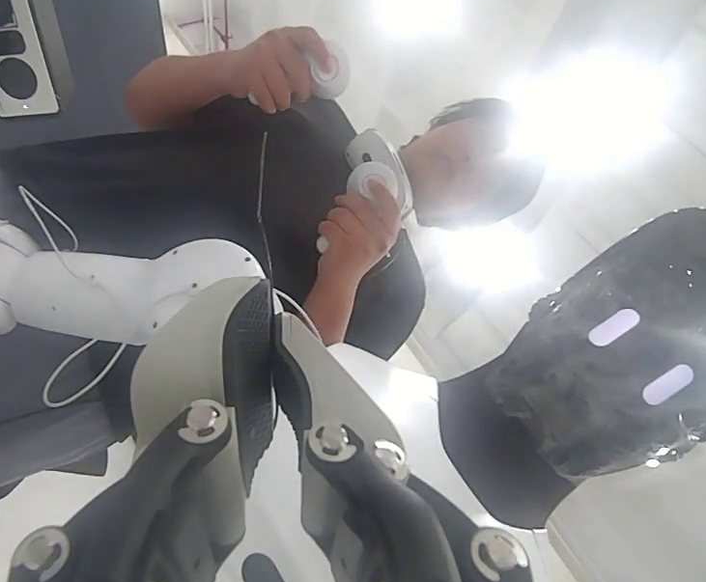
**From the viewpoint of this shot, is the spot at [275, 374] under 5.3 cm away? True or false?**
false

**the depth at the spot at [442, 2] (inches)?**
About 226.9 in from the camera.

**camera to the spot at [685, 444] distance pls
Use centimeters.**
Depth: 33.8 cm.

